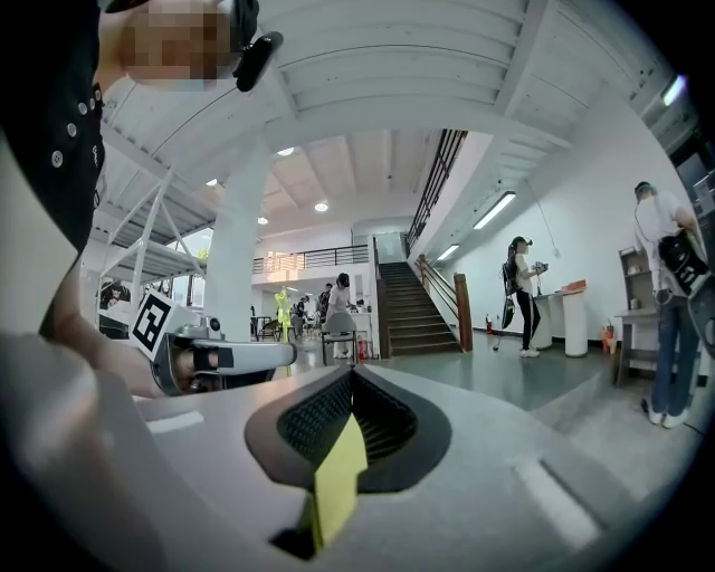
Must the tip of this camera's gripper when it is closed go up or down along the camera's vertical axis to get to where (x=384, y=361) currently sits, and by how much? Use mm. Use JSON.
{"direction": "down", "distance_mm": 1098}

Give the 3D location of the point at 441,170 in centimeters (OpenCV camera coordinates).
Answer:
(163.2, -213.4, 267.2)

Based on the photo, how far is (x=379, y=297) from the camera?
2.699 metres

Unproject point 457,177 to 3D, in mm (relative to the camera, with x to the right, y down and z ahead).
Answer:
(1458, -1517, 1989)

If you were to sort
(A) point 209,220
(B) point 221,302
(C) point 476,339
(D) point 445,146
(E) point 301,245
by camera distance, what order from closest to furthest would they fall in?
(B) point 221,302 < (A) point 209,220 < (D) point 445,146 < (C) point 476,339 < (E) point 301,245

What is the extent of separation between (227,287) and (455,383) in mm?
2078

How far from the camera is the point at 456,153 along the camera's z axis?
209.9 cm

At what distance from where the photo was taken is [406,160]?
16.743 ft

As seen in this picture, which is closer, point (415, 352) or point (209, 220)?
point (209, 220)

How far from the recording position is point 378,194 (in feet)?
22.602

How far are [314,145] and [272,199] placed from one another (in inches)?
127.58

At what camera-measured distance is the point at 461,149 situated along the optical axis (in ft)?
5.460

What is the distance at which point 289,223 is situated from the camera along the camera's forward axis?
281.01 inches

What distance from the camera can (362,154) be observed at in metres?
4.930

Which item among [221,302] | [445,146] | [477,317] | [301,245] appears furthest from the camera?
[301,245]

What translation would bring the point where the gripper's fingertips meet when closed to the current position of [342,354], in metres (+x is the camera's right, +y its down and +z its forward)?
(-0.218, 1.153, 2.597)

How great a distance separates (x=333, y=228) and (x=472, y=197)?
569.9 centimetres

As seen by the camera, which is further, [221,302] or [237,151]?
[237,151]

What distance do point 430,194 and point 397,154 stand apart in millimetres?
2658

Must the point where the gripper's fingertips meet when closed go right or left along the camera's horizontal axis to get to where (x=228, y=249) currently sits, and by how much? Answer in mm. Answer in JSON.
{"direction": "left", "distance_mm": 812}

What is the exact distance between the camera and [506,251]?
259.4cm

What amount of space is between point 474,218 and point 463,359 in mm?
2794

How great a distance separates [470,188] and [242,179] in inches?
104.58

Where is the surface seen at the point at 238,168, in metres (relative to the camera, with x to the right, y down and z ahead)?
(-0.940, -0.920, 1.044)

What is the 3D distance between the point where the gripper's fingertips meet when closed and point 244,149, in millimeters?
1848

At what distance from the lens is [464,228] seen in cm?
347.7
